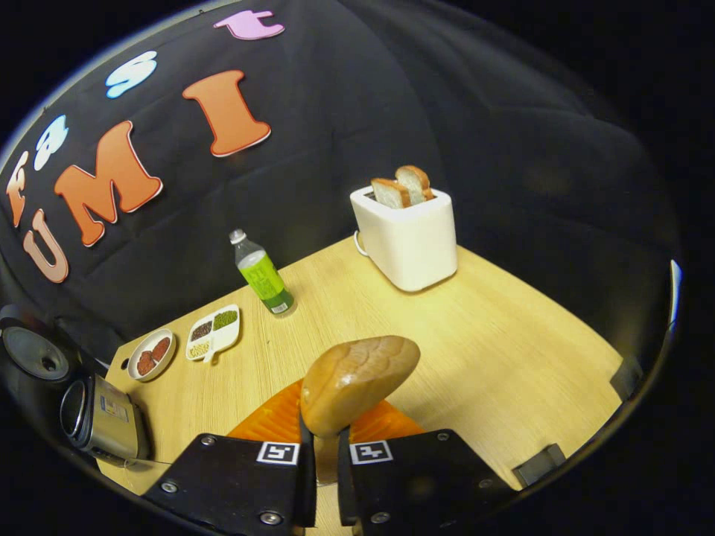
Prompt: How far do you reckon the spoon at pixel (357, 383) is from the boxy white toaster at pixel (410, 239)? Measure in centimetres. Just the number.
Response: 29.5

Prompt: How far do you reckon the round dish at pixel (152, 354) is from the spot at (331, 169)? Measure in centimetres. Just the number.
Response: 77.1

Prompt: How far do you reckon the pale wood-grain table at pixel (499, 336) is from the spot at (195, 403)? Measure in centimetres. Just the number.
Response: 52.5

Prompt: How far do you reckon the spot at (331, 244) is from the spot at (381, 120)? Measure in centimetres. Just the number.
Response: 46.3

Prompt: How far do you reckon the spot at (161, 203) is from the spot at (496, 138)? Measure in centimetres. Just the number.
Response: 91.5

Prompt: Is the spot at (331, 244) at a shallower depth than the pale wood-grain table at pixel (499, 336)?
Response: no

